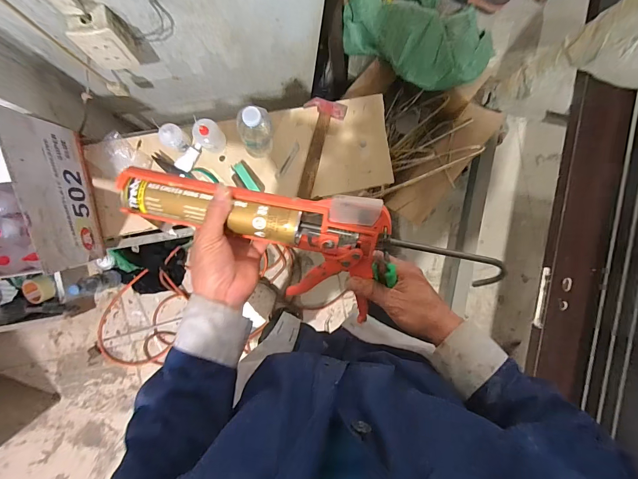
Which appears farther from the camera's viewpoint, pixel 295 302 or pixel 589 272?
pixel 295 302

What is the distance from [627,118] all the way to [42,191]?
131.0cm

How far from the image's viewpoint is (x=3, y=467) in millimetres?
1208

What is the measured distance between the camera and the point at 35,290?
115.0cm

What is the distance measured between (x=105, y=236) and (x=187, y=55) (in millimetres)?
435

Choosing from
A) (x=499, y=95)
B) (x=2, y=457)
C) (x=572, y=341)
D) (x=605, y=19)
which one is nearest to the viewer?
(x=605, y=19)

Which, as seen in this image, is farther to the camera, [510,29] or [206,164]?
[510,29]

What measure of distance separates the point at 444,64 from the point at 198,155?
0.714 m

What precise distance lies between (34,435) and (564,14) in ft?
8.570

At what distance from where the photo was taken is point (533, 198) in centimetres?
137.7

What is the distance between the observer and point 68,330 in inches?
48.49

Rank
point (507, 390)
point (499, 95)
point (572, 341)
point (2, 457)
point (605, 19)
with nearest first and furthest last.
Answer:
point (507, 390) < point (605, 19) < point (572, 341) < point (499, 95) < point (2, 457)

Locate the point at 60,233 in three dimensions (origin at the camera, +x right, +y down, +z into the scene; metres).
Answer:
(-0.453, -0.010, 0.598)

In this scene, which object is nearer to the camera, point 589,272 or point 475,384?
point 475,384

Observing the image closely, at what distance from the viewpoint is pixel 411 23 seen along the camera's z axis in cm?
91.2

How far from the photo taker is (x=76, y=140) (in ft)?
2.364

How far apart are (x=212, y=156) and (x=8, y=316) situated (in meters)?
0.930

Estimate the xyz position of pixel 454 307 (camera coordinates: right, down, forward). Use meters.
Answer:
(0.450, 0.226, 1.131)

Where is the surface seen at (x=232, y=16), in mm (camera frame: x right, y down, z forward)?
(-161, -415, 634)

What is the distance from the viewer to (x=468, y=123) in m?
1.031

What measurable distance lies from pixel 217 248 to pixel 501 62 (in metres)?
1.458

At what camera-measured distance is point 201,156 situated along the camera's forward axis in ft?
2.530

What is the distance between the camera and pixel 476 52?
98.8 cm
